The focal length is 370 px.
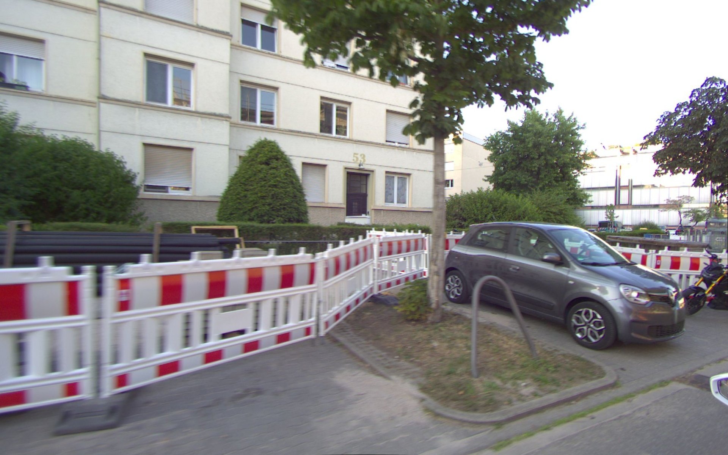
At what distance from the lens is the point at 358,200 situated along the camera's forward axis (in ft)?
60.6

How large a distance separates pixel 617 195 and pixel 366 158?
251 ft

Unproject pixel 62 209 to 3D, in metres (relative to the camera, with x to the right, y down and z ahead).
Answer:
(-7.74, -0.50, 9.49)

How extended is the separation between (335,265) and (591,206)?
87206 mm

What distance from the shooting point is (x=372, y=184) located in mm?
18403

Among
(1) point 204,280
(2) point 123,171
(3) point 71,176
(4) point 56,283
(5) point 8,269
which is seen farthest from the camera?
(2) point 123,171

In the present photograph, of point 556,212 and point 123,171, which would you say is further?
point 556,212

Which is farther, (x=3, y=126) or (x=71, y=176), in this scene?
(x=71, y=176)

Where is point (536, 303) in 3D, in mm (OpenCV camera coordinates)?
(2489, 1033, 5481)

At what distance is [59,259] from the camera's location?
606cm

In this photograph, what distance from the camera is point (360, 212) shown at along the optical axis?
18.6 m

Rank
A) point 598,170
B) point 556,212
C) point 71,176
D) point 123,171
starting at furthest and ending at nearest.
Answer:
point 598,170
point 556,212
point 123,171
point 71,176

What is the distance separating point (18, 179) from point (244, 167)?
5.03 m

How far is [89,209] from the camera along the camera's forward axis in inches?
387

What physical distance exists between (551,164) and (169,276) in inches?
1273

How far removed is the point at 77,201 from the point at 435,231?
938cm

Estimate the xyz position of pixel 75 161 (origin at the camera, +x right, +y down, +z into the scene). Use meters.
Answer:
(-7.63, -1.72, 9.78)

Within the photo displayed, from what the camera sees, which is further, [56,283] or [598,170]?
[598,170]

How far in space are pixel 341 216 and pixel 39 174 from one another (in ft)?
36.0

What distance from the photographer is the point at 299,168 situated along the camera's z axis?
16.7 metres

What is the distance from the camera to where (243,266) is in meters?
3.70

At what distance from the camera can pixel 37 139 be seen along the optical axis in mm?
10111

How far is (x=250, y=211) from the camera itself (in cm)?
1032
